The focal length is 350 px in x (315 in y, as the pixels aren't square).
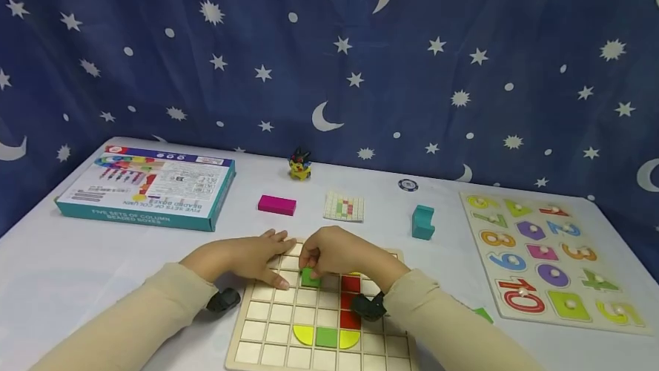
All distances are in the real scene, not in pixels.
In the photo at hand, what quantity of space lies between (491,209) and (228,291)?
50.8 centimetres

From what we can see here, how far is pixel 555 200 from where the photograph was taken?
730mm

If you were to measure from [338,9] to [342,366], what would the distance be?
520mm

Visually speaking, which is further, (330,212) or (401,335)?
(330,212)

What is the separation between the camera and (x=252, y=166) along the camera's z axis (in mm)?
693

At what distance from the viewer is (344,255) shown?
0.408 metres

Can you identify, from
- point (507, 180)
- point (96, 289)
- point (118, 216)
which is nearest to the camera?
point (96, 289)

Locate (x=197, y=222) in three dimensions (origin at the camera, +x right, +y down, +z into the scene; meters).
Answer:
(-0.197, 0.062, 0.523)

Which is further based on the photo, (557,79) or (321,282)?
(557,79)

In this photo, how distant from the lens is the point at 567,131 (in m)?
0.682

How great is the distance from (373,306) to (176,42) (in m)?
0.515

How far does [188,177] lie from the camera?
58.4cm

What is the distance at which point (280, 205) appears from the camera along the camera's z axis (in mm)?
594

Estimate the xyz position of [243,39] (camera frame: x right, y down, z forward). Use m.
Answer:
(-0.130, -0.243, 0.558)

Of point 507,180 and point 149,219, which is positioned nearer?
point 149,219

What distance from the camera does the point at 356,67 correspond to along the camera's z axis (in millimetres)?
583

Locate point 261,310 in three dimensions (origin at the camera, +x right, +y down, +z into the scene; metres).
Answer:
(-0.086, 0.175, 0.434)

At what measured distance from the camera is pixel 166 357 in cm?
36.9

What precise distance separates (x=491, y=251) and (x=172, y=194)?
52.3cm

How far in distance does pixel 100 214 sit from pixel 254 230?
22.7 centimetres

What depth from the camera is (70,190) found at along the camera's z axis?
1.722 feet

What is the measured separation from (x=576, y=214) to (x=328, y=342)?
58.3 cm

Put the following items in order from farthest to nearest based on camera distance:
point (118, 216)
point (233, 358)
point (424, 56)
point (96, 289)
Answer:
point (424, 56) → point (118, 216) → point (96, 289) → point (233, 358)
